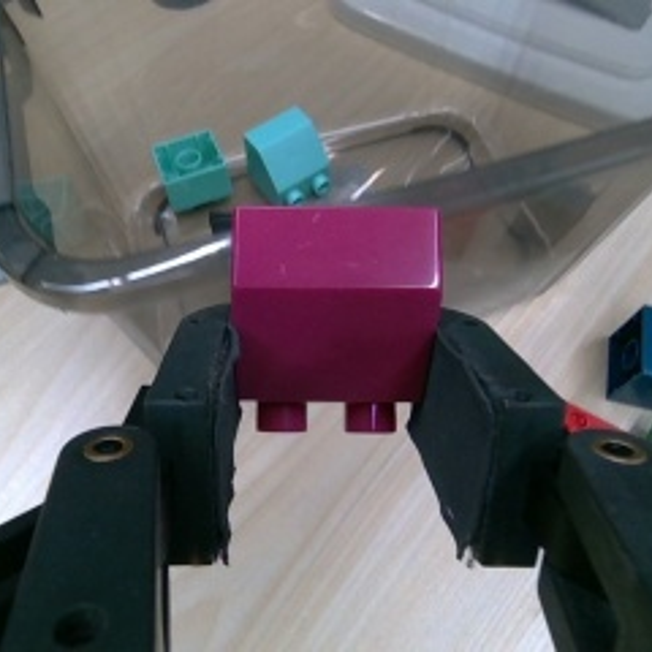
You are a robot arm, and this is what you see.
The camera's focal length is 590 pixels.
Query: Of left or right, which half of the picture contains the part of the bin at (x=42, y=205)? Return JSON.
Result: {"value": "left"}
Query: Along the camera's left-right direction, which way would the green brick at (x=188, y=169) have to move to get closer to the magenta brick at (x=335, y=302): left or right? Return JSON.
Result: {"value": "right"}
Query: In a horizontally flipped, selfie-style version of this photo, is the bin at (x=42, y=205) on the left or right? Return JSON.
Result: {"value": "right"}
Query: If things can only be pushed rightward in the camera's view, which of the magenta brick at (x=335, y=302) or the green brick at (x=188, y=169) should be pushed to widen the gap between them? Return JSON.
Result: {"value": "the magenta brick"}
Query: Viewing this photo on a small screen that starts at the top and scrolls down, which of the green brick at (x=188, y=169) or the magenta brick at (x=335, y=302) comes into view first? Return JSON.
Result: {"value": "the green brick"}
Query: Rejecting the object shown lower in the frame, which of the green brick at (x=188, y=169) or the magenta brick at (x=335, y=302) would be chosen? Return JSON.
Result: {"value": "the green brick"}
